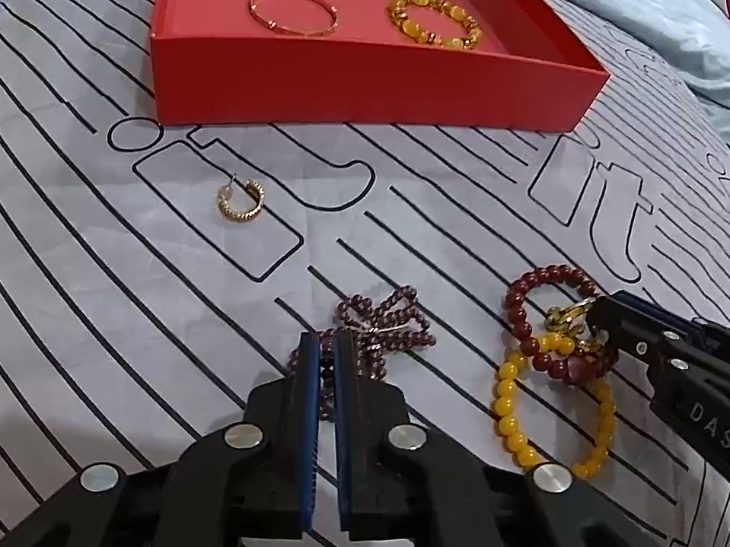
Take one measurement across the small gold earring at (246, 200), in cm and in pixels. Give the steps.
Actual span ≈ 1.9 cm
Opposite edges: (218, 194), (263, 204)
Span in pixels = sqrt((263 - 218)^2 + (204 - 194)^2) = 46 px
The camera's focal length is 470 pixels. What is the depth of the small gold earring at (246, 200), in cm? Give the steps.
Distance = focal length * actual span / span in pixels = 470 * 1.9 / 46 = 19.4 cm
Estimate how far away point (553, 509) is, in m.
0.057
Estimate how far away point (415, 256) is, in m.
0.189
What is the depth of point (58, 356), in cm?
13.7
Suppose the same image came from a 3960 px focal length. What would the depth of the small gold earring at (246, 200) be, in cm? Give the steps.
Distance = focal length * actual span / span in pixels = 3960 * 1.9 / 46 = 163.6 cm
